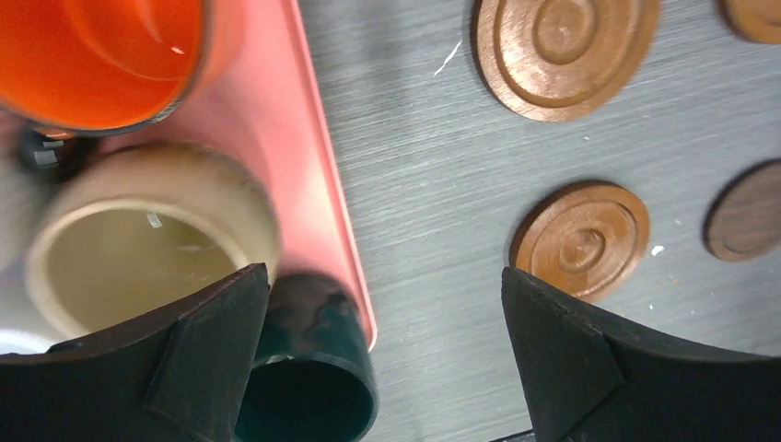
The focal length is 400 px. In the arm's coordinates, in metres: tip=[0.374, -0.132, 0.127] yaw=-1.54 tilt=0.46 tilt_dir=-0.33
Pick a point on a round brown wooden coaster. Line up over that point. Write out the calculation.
Round brown wooden coaster: pixel (744, 220)
Spot straight below the gripper: (354, 173)
Offset right in the picture ~ 0.314 m
Offset up in the picture ~ -0.055 m
Picture right, in the arm's axes = (cos(yaw), sin(yaw)) = (cos(-1.54), sin(-1.54)) = (0.031, -1.000)
Picture up, in the arm's axes = (-sin(yaw), cos(yaw)) = (1.000, 0.031)
Move = offset right * picture right + offset up * picture up = 0.314 * (0.031, -1.000) + (-0.055) * (1.000, 0.031) = (-0.045, -0.316) m
Target = tip + move = (0.374, -0.132) + (-0.045, -0.316) = (0.329, -0.448) m
Length of the move = sqrt((-0.045)**2 + (-0.316)**2) = 0.319 m
Lined up before moving (within 0.02 m)? 0.319 >= 0.02, so no
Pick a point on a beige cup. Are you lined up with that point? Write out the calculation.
Beige cup: pixel (112, 255)
Spot straight below the gripper: (354, 173)
Offset right in the picture ~ -0.119 m
Offset up in the picture ~ -0.013 m
Picture right, in the arm's axes = (cos(yaw), sin(yaw)) = (cos(-1.54), sin(-1.54)) = (0.031, -1.000)
Picture up, in the arm's axes = (-sin(yaw), cos(yaw)) = (1.000, 0.031)
Move = offset right * picture right + offset up * picture up = -0.119 * (0.031, -1.000) + (-0.013) * (1.000, 0.031) = (-0.017, 0.119) m
Target = tip + move = (0.374, -0.132) + (-0.017, 0.119) = (0.357, -0.013) m
Length of the move = sqrt((-0.017)**2 + 0.119**2) = 0.120 m
Lined up (within 0.02 m)? 0.120 >= 0.02, so no
